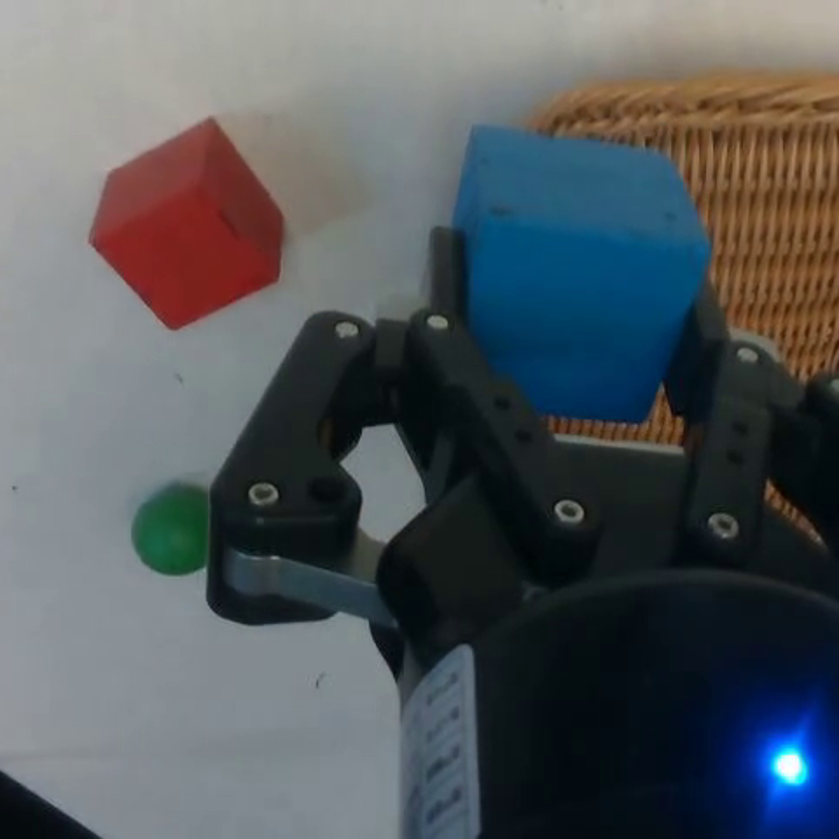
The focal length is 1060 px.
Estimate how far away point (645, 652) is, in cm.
11.3
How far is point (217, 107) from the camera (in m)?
0.402
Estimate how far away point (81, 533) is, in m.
0.556
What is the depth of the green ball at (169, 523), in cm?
52.4
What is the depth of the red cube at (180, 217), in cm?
40.9
